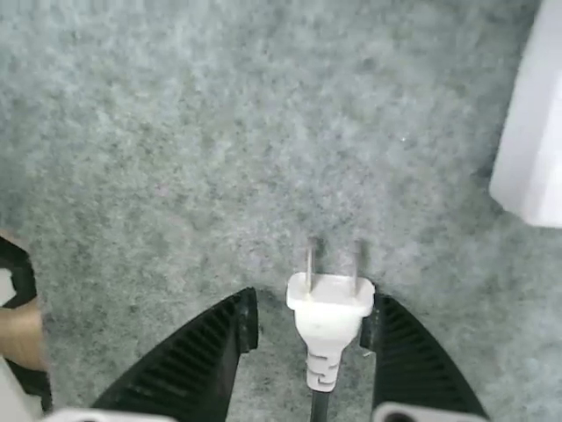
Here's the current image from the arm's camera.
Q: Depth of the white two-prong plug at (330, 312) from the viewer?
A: 11.4 centimetres
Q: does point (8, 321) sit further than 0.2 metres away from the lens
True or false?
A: false
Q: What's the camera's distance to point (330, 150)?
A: 10.0 centimetres
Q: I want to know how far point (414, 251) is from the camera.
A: 11.2 centimetres
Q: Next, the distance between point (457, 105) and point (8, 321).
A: 16.2 centimetres
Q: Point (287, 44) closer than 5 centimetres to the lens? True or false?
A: false
